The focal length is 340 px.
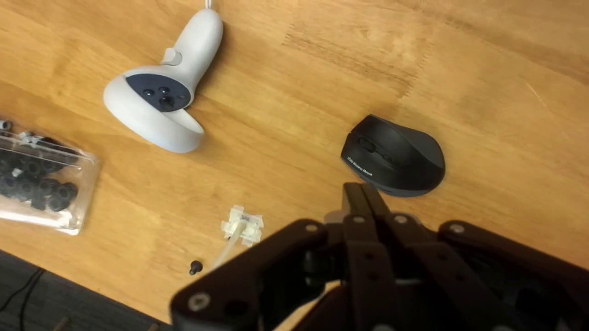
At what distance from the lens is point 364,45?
0.329 m

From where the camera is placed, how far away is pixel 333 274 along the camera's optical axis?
0.413 ft

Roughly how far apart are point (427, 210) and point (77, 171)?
0.398 meters

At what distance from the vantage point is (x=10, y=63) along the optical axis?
379 millimetres

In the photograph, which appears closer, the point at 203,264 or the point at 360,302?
the point at 360,302

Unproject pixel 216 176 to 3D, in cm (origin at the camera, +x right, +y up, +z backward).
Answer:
(-9.0, -1.0, -38.4)

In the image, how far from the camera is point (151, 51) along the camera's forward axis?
356 mm

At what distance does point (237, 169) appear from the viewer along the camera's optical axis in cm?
37.8

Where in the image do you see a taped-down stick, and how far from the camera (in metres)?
(233, 239), 0.365 metres

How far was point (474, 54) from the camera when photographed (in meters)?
0.319

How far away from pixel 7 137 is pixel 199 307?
0.446 metres

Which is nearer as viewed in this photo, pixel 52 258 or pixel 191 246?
pixel 191 246

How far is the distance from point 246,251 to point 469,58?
30.8 cm

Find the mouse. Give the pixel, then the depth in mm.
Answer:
[394,158], 318 mm

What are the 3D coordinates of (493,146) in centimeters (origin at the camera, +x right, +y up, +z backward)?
(19.7, 2.1, -33.7)

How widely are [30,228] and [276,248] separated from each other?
18.47 inches

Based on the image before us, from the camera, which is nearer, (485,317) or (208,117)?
(485,317)

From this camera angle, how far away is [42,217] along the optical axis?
0.413 metres

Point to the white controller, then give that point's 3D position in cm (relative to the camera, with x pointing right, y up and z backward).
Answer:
[161,89], at (-13.0, 7.5, -32.5)

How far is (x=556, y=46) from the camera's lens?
30.9cm
